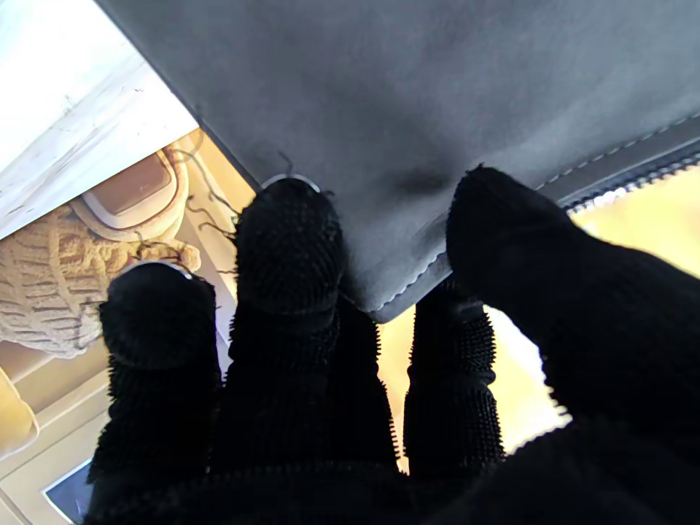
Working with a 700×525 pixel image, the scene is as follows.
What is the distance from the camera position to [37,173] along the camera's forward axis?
1.090ft

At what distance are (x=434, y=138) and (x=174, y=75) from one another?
0.225 feet

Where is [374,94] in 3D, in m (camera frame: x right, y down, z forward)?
(0.006, -0.043, 0.102)

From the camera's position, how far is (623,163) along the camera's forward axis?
0.129 metres

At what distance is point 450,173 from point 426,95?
22mm

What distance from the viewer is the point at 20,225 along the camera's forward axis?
43.4 centimetres

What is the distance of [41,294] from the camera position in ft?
1.450

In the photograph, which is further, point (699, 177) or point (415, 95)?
point (699, 177)

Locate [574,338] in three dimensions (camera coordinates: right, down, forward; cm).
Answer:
(3.3, 1.1, 5.9)

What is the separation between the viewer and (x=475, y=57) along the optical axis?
0.104 m

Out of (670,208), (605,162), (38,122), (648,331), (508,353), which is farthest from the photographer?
(670,208)

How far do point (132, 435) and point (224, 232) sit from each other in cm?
42.2

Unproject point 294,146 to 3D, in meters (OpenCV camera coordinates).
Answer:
(-0.015, -0.030, 0.104)

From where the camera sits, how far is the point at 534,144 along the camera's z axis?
12.1 centimetres

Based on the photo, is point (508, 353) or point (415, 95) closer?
point (415, 95)

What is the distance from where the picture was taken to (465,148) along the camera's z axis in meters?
0.113

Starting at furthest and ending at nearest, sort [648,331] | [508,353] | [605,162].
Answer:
[508,353] > [605,162] > [648,331]

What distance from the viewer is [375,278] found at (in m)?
0.117

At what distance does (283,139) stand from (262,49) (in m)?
0.021

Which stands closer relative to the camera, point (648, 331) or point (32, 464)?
point (648, 331)

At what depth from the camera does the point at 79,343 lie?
1.456 ft

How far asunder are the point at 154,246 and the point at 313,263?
0.457 meters

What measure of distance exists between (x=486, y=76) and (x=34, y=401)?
0.546 m
